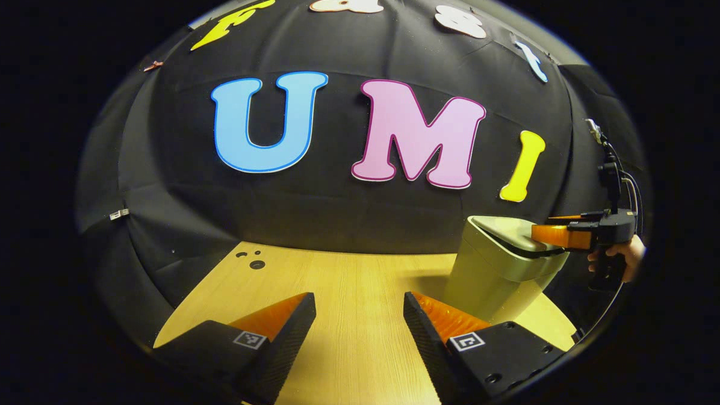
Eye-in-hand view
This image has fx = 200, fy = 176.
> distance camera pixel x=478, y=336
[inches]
I'd say 2.3 in.
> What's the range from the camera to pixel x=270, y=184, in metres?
Looks like 0.482 m.
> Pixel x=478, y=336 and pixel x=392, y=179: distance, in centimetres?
That's roughly 46.4 cm.
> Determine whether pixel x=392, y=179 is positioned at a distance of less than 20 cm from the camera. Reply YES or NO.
NO
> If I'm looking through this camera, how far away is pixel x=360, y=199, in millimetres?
It's about 522 mm away.
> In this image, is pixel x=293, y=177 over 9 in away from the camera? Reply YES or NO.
YES
